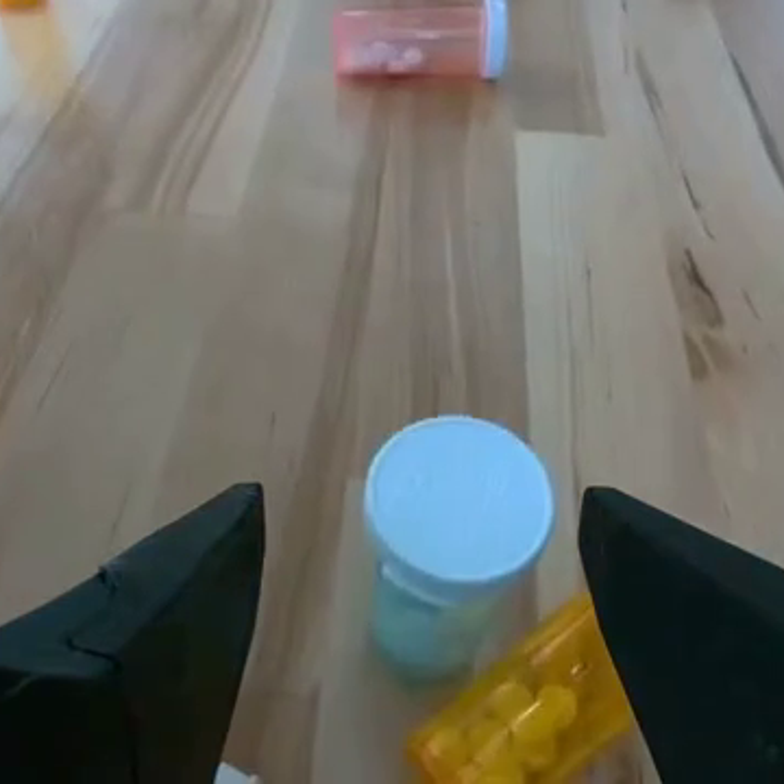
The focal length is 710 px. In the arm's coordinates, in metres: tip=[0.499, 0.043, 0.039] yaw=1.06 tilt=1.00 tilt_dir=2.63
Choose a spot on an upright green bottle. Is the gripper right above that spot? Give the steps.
Upright green bottle: at (454, 547)
Spot straight below the gripper: (437, 520)
Gap right in the picture: about 0.001 m
Gap up in the picture: about -0.010 m
Picture right, in the arm's axes = (cos(yaw), sin(yaw)) = (cos(1.06), sin(1.06)) = (0.489, 0.872)
Picture up, in the arm's axes = (-sin(yaw), cos(yaw)) = (-0.872, 0.489)
Move = gap right * picture right + gap up * picture up = 0.001 * (0.489, 0.872) + (-0.010) * (-0.872, 0.489) = (0.009, -0.004) m
Goal = tip + move = (0.499, 0.043) + (0.009, -0.004) = (0.508, 0.039) m
Distance to move = sqrt(0.009^2 + (-0.004)^2) = 0.010 m
Lined up (within 0.02 m)? 0.010 < 0.02, so yes
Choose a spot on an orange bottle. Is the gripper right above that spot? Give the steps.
Orange bottle: at (525, 702)
Spot straight below the gripper: (437, 520)
Gap right in the picture: about 0.019 m
Gap up in the picture: about -0.017 m
Picture right, in the arm's axes = (cos(yaw), sin(yaw)) = (cos(1.06), sin(1.06)) = (0.489, 0.872)
Picture up, in the arm's axes = (-sin(yaw), cos(yaw)) = (-0.872, 0.489)
Move = gap right * picture right + gap up * picture up = 0.019 * (0.489, 0.872) + (-0.017) * (-0.872, 0.489) = (0.024, 0.008) m
Goal = tip + move = (0.499, 0.043) + (0.024, 0.008) = (0.523, 0.051) m
Distance to move = sqrt(0.024^2 + 0.008^2) = 0.025 m
Lined up (within 0.02 m)? 0.025 >= 0.02, so no
